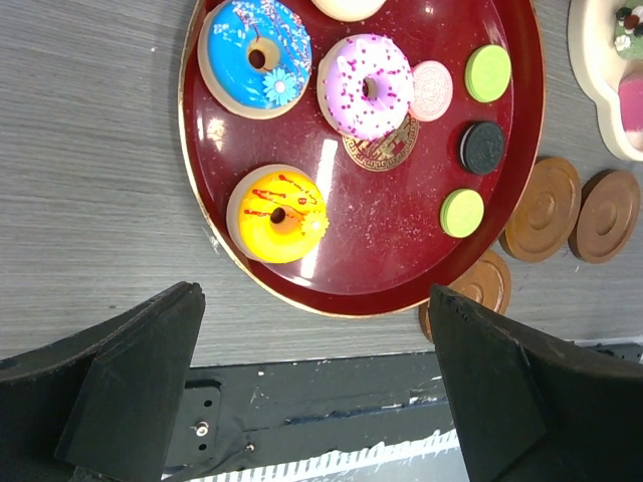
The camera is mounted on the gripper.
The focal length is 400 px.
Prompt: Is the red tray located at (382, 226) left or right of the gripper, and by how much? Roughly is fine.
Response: Right: 5 centimetres.

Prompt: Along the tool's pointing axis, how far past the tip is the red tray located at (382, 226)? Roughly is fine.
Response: 14 centimetres.

